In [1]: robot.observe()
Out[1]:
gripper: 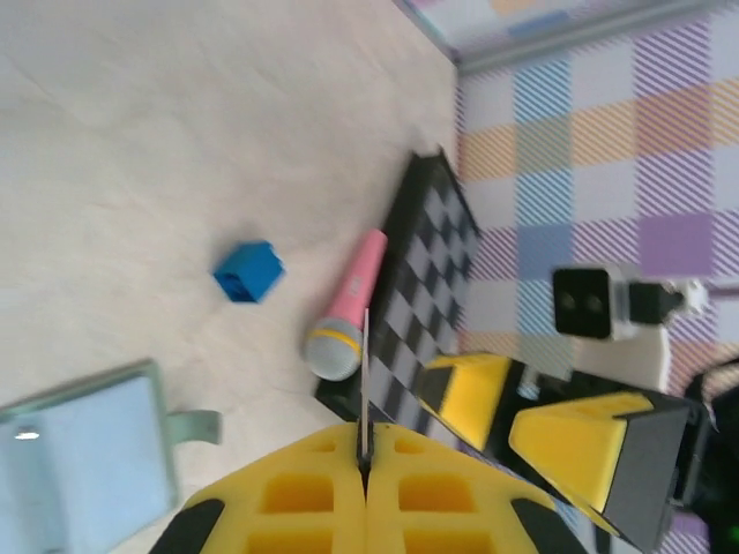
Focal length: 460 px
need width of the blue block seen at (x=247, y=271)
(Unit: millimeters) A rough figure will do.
approximately 52 mm
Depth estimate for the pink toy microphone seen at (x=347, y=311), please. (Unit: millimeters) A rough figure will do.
approximately 430 mm
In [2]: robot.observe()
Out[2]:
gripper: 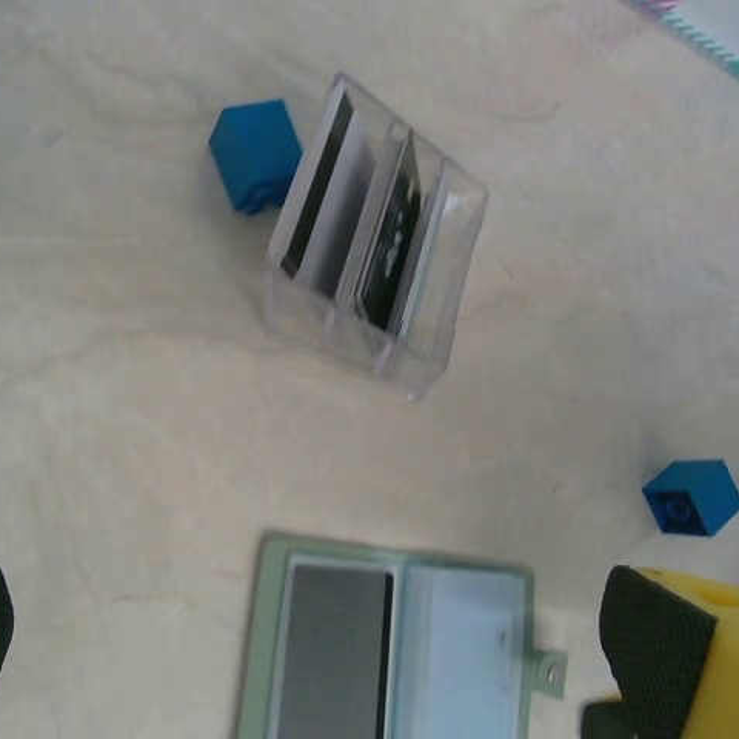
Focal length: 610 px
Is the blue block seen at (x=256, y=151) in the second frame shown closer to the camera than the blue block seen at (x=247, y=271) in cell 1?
yep
